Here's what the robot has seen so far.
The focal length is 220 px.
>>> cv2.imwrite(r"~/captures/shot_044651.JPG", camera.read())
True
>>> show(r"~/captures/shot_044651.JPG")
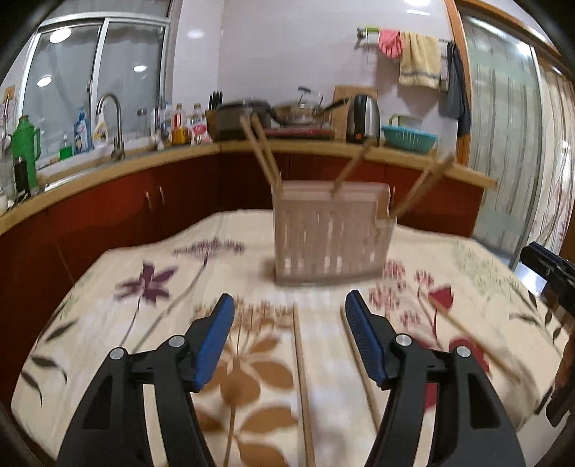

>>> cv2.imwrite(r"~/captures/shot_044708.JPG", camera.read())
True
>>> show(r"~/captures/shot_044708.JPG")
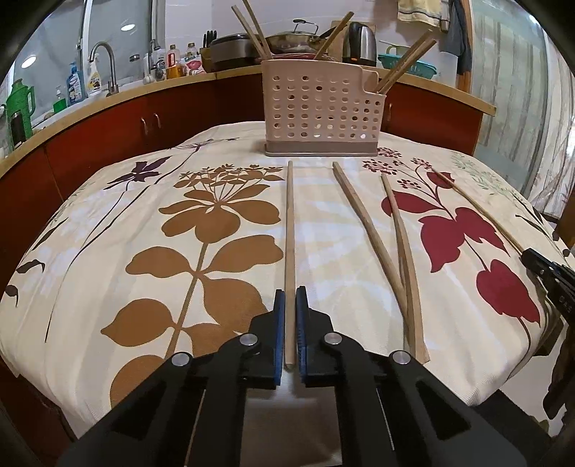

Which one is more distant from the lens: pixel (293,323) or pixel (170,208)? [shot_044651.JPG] Pixel (170,208) is the farther one.
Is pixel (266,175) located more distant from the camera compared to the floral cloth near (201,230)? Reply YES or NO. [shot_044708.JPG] YES
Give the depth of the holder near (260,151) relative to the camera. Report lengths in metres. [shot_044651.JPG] Estimated at 0.233 m.
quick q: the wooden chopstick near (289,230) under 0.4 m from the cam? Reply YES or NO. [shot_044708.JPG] YES
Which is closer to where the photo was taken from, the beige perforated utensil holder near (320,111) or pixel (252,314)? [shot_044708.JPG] Pixel (252,314) is nearer.
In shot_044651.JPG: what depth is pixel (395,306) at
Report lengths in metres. Close to 0.289 m.
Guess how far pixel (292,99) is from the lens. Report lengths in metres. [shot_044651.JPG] Approximately 1.202 m.
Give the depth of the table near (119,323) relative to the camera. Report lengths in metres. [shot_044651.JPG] Roughly 0.234 m from the viewpoint.
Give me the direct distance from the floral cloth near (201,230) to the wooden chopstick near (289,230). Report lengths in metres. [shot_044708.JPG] It comes to 0.077 m.
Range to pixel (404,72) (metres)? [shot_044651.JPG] Approximately 0.783 m.
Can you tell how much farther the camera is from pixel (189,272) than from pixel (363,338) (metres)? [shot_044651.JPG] It's 0.270 m farther away.
